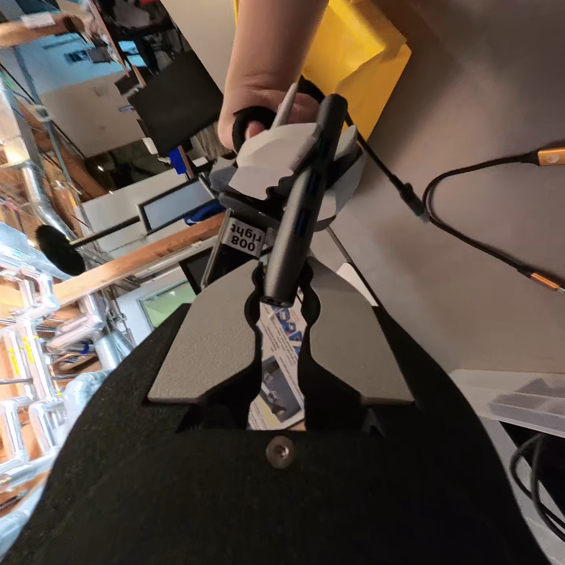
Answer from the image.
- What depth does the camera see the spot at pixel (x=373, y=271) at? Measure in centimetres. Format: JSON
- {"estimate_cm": 49.7}
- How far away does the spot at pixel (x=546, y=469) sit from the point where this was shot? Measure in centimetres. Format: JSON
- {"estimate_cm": 24.8}
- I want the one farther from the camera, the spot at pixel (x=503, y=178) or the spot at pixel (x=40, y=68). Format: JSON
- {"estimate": "spot at pixel (x=40, y=68)"}
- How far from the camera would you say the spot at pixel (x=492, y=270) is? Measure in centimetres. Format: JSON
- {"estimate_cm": 27.4}
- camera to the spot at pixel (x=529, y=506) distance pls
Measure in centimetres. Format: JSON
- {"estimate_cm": 34.3}
